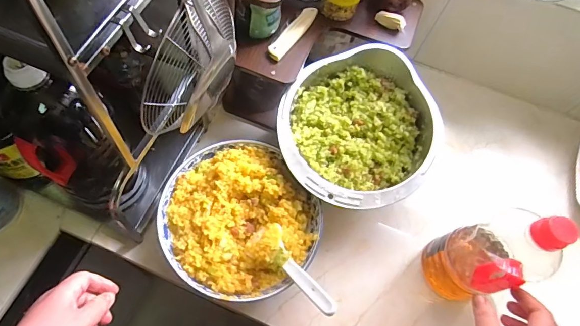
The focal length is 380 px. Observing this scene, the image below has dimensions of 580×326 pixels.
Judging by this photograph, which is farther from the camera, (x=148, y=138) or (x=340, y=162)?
(x=340, y=162)

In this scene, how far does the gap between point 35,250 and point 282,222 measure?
14.36 inches

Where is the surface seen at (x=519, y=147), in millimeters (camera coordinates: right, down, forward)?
(430, -31, 740)

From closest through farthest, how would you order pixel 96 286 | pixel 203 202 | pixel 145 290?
1. pixel 96 286
2. pixel 203 202
3. pixel 145 290

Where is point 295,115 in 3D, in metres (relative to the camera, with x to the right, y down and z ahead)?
(0.008, -0.076, 0.603)

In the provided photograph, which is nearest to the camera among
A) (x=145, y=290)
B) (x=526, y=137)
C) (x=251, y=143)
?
(x=251, y=143)

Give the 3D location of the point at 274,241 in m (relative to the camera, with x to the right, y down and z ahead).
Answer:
(-0.022, 0.105, 0.508)

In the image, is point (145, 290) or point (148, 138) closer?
point (148, 138)

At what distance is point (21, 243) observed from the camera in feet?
1.757

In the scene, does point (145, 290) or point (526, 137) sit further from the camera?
point (145, 290)

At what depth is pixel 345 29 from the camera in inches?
23.89

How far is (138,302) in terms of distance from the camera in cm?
115.0

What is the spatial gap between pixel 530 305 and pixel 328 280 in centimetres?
24.5

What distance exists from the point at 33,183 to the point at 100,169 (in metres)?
0.173

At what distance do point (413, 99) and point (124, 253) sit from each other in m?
0.503

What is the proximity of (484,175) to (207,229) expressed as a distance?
0.506 meters

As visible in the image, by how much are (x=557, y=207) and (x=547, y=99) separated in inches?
8.43

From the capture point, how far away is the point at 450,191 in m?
0.670

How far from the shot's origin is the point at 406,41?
61.5 centimetres

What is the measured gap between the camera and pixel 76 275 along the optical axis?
0.401 meters

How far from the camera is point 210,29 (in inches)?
12.20

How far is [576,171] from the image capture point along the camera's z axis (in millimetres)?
691

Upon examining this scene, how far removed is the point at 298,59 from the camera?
0.568 metres
